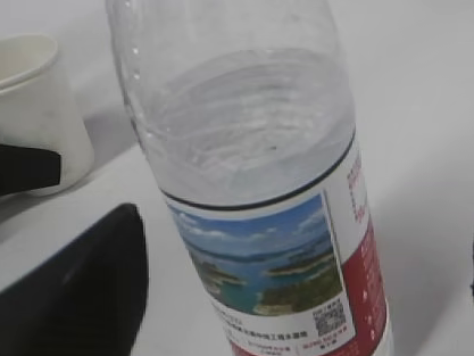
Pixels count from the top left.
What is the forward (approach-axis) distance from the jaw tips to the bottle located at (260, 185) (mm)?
28

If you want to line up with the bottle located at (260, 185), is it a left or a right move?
left

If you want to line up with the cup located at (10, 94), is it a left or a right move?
left

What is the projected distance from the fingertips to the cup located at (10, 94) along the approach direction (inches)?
8.1

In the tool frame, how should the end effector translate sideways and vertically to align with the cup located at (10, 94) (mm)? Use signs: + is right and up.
-169, -48

